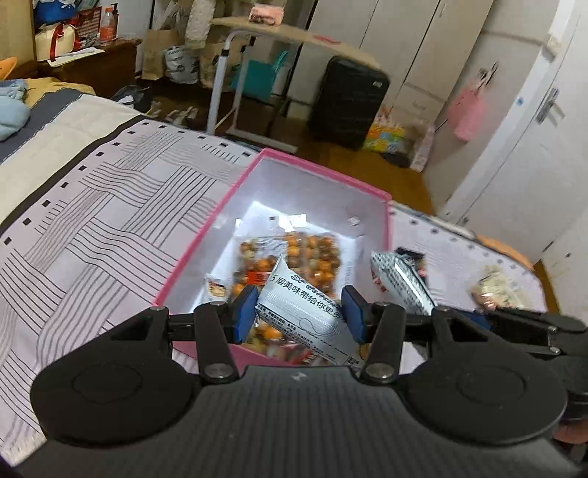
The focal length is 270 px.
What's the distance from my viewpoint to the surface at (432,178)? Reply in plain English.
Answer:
Roughly 155.7 cm from the viewpoint.
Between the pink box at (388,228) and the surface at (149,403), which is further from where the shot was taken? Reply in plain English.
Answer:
The more distant is the pink box at (388,228).
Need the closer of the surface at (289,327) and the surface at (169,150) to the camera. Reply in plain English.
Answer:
The surface at (289,327) is in front.
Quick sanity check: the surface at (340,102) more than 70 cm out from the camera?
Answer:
Yes
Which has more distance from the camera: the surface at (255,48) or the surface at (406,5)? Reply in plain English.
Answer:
the surface at (255,48)
